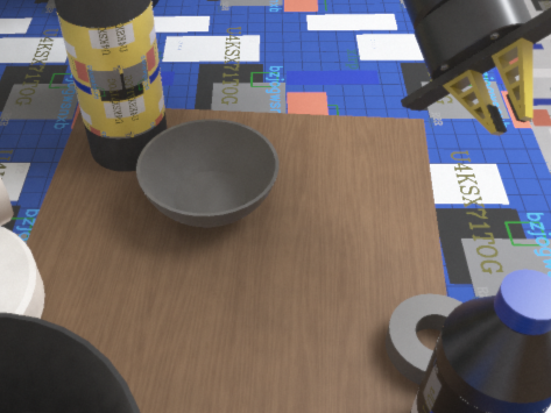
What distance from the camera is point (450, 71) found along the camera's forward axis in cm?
44.0

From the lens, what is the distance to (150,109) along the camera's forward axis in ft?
1.91

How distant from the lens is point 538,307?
1.072 feet

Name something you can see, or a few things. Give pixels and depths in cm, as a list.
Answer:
- bowl (207, 171): 60.9 cm
- bottle (491, 379): 34.4 cm

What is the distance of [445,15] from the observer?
16.84 inches

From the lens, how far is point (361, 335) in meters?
0.50

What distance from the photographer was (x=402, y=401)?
46.0 cm

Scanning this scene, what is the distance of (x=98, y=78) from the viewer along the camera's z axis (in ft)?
1.77

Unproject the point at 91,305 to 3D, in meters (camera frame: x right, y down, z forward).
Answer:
(-0.144, 0.077, 0.507)

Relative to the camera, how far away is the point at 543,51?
90.14 inches
